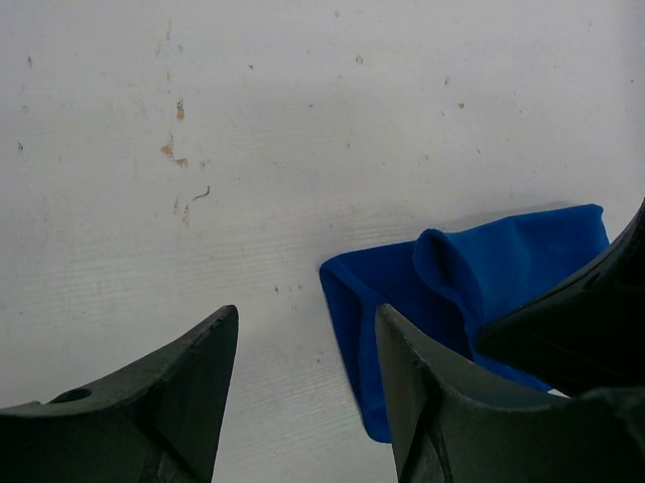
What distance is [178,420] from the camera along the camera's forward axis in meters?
0.086

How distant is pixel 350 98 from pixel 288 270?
0.523 feet

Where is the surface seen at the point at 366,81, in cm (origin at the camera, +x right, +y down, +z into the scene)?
(3.3, -14.6, 34.8)

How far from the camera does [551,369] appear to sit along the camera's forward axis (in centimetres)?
19.2

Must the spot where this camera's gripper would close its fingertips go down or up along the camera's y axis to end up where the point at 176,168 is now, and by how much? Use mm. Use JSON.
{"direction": "up", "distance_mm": 81}

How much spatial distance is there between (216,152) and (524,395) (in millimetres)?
280

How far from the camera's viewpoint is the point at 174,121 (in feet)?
0.965

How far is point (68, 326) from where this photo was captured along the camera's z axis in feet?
0.841

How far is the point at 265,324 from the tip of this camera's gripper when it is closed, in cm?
15.5

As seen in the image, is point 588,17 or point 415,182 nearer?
point 415,182

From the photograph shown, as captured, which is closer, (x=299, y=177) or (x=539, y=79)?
(x=299, y=177)

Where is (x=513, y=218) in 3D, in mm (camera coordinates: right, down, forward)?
(172, -24, 365)

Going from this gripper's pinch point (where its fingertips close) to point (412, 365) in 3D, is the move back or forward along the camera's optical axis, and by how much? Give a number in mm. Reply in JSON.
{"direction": "back", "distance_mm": 57}

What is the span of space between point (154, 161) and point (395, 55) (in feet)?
0.763

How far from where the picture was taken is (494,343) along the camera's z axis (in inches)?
8.33

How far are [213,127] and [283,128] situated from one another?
0.055 metres

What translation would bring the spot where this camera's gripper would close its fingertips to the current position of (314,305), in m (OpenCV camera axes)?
(-0.003, 0.023, 0.159)

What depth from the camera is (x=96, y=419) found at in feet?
0.180

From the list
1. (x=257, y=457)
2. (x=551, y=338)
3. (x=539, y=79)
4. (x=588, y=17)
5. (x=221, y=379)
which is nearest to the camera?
(x=221, y=379)

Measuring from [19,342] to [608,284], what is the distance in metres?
0.325

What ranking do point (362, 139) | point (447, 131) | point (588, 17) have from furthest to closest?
point (588, 17) → point (447, 131) → point (362, 139)

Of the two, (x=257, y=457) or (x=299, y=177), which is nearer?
(x=257, y=457)

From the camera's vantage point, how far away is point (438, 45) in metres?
0.377

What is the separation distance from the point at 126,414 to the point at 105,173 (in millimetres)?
258

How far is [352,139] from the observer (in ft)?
1.102

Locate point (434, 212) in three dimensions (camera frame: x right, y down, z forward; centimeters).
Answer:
(9.4, -2.9, 35.1)

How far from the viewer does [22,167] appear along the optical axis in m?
0.260
